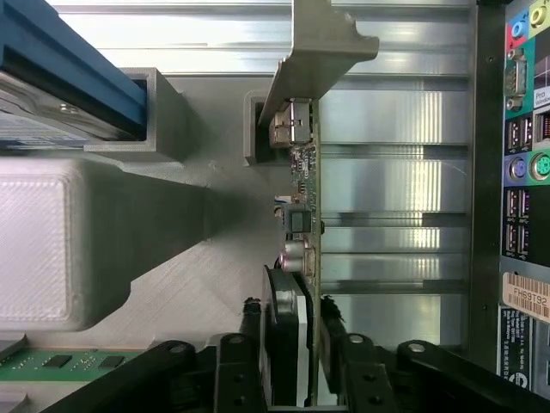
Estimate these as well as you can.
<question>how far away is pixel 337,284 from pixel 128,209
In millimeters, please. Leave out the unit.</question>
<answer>153</answer>
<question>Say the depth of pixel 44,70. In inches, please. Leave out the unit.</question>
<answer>3.5</answer>
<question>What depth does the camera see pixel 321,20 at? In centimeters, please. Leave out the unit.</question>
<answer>7.0</answer>
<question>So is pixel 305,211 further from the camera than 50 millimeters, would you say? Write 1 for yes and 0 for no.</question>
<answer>1</answer>
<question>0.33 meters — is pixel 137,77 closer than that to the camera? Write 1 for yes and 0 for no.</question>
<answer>1</answer>
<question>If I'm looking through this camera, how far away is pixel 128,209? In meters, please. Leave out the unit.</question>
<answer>0.071</answer>
